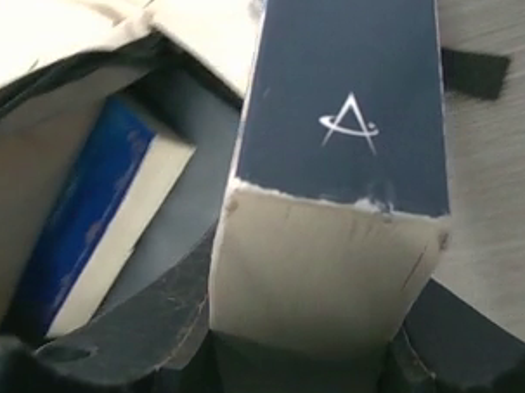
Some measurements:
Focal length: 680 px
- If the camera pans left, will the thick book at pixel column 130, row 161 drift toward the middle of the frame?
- Yes.
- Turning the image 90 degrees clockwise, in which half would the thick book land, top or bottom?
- Top.
